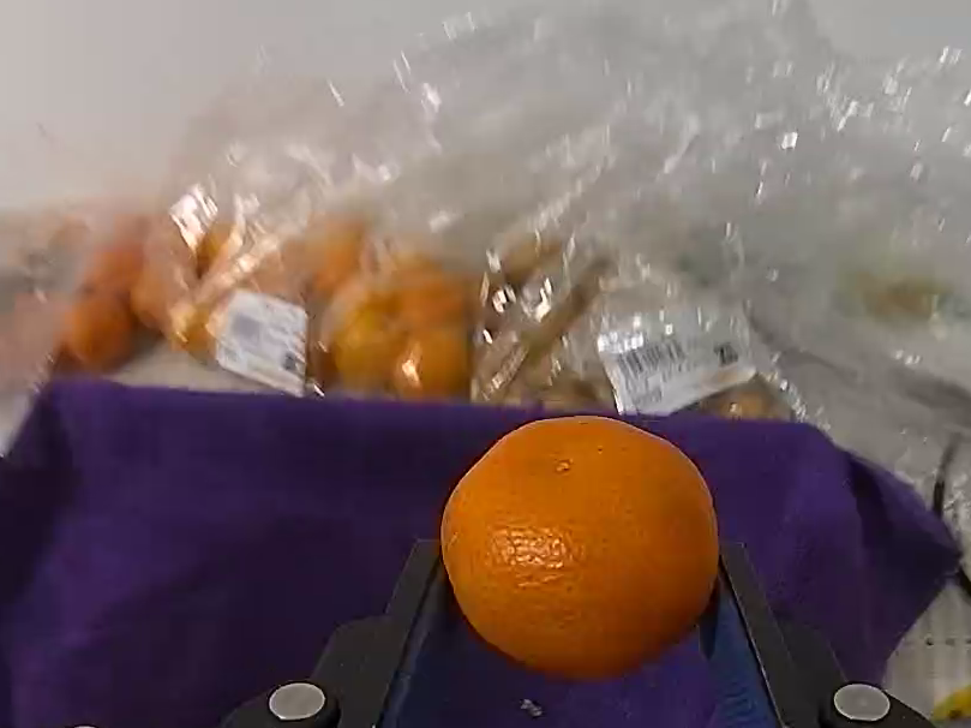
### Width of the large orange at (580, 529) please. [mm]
40 millimeters

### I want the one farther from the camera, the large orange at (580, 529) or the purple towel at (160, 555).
the purple towel

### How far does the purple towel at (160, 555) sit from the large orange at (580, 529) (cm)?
22.1 centimeters

